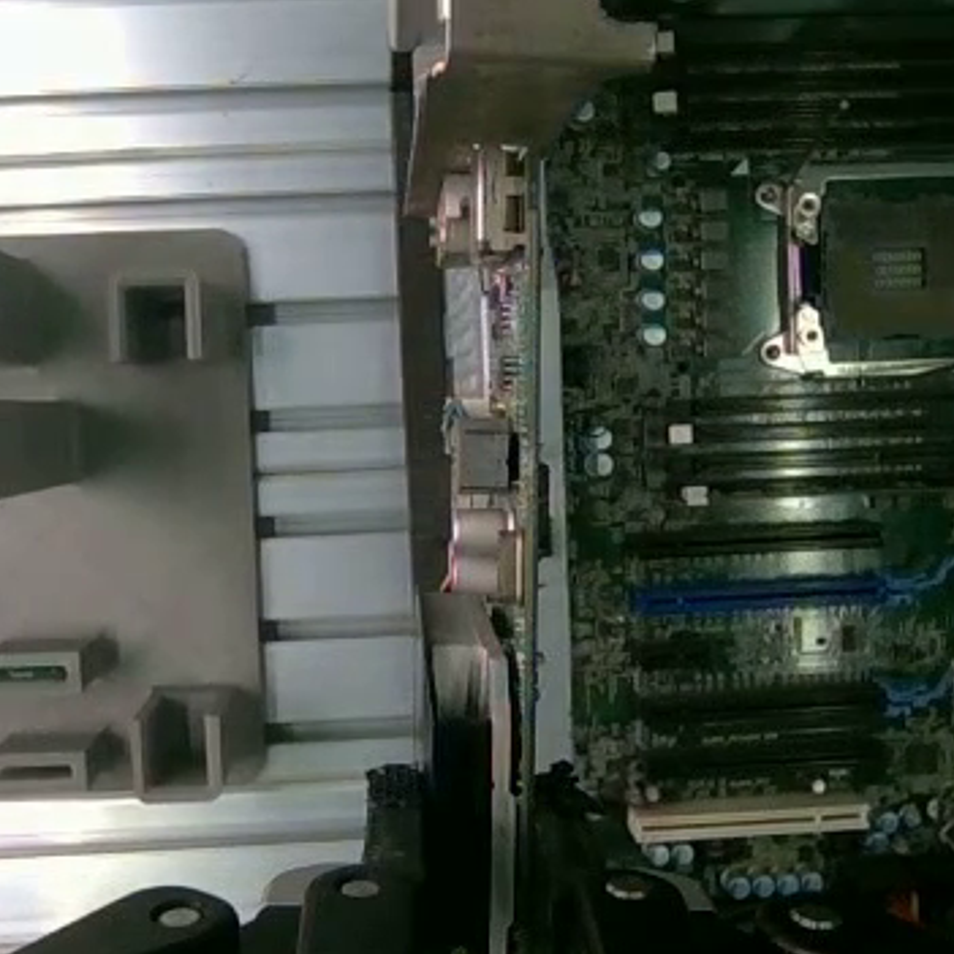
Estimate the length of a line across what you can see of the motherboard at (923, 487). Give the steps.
True span ≈ 30.4 cm
Edges: (916, 27), (930, 853)
Span in pixels = √((930 - 916)² + (853 - 27)²) = 826 px
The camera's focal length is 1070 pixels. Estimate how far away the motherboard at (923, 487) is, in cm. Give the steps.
Depth = focal length × true span / span in pixels = 1070 × 30.4 / 826 = 39.4 cm
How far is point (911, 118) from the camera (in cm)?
38.2
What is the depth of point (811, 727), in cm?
39.7
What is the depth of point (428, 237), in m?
0.381
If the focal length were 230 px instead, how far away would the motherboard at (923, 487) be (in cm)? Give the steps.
Depth = focal length × true span / span in pixels = 230 × 30.4 / 826 = 8.5 cm
